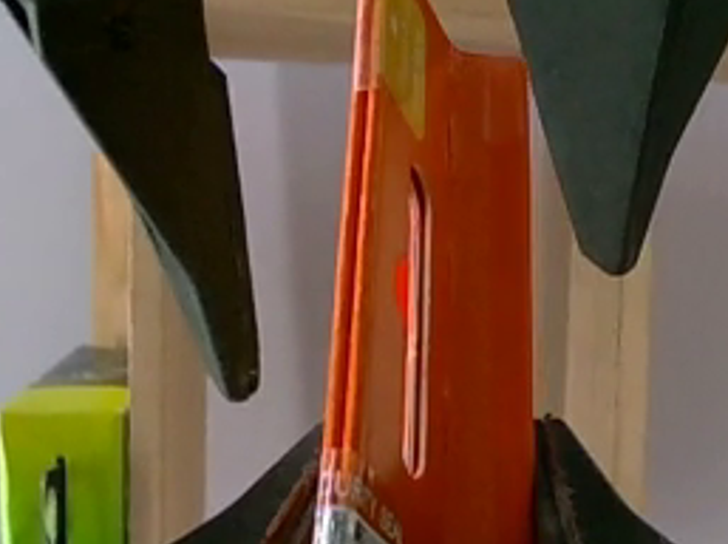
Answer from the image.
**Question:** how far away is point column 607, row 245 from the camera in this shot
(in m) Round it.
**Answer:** 0.23 m

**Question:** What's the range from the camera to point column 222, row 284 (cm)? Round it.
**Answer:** 18 cm

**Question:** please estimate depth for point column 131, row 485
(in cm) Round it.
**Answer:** 49 cm

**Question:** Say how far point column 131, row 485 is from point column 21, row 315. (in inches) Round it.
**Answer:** 12 in

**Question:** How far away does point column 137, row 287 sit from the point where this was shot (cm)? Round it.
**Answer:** 48 cm

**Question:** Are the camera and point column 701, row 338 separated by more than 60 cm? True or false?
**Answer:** True

